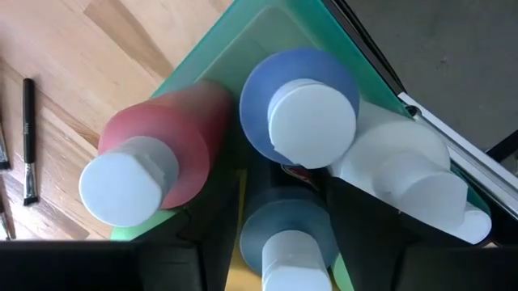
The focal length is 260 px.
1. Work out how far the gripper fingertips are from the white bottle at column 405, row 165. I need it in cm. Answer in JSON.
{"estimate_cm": 4.7}
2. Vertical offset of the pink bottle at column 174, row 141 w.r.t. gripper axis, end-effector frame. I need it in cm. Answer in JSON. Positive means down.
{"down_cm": -2.4}
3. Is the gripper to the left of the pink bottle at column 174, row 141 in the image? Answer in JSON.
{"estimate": false}
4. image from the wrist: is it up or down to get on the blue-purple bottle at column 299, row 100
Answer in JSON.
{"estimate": "up"}
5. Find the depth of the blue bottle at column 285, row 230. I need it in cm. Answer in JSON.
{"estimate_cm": 11.2}
